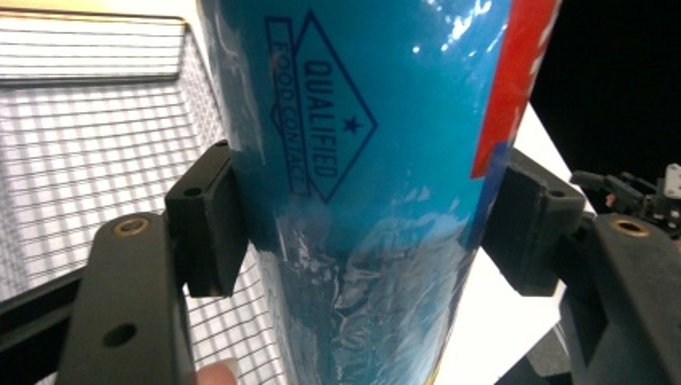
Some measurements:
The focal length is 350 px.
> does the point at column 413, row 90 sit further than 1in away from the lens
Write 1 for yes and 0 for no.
1
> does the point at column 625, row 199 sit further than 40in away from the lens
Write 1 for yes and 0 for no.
0
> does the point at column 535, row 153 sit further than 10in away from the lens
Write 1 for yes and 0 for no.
1
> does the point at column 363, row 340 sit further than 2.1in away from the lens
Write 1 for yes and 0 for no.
1
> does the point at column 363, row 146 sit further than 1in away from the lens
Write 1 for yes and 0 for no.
1
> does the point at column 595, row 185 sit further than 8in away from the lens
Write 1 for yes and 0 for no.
1
